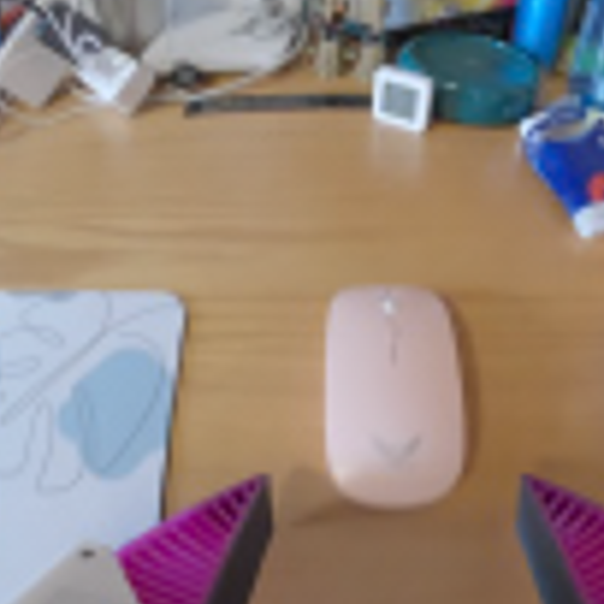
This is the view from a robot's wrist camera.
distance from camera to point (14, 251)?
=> 32.2 centimetres.
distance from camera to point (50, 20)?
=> 36.3 centimetres.
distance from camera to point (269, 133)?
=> 38.2 centimetres.
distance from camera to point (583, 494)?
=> 19.7 centimetres.
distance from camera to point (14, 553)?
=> 19.4 centimetres.
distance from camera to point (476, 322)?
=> 26.2 centimetres.
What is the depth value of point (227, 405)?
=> 24.2 centimetres.
